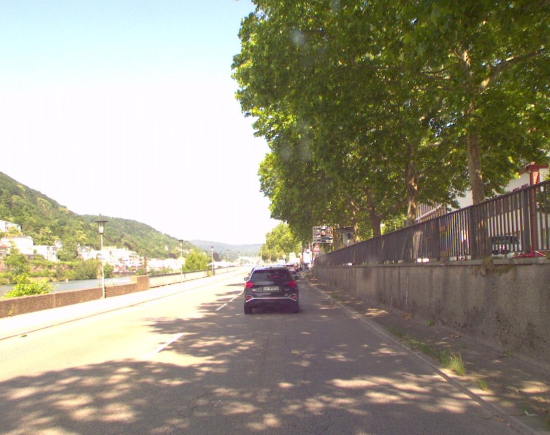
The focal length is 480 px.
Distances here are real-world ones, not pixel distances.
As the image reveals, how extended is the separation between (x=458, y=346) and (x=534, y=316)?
1745mm

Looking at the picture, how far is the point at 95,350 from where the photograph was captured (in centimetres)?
922

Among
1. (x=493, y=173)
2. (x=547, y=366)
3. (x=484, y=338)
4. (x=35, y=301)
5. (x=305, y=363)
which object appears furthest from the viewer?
(x=493, y=173)

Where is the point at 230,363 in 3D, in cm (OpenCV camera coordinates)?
(-72, 227, 739)

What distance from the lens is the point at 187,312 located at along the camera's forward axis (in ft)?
54.8

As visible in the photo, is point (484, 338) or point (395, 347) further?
point (395, 347)

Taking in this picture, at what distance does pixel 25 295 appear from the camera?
65.6 feet

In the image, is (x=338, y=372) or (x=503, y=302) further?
(x=503, y=302)

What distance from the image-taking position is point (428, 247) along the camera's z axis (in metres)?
11.7

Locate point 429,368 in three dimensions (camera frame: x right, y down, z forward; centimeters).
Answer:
(220, 212, 672)

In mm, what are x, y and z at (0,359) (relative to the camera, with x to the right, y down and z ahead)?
(-5046, 2570, 8582)

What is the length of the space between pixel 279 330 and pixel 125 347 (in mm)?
3543

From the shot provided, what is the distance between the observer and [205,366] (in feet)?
23.7

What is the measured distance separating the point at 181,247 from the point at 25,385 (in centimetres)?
4105

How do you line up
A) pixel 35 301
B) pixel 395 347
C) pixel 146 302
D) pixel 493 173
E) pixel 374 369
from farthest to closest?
pixel 493 173, pixel 146 302, pixel 35 301, pixel 395 347, pixel 374 369

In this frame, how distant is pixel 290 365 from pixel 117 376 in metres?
2.52

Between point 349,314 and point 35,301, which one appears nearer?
point 349,314

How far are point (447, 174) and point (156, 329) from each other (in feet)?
83.7

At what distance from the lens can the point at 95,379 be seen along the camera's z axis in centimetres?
646

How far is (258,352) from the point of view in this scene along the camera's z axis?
27.0 feet

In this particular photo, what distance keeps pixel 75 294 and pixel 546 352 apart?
69.0ft

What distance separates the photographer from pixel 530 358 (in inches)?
254

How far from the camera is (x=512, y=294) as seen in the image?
23.2 feet
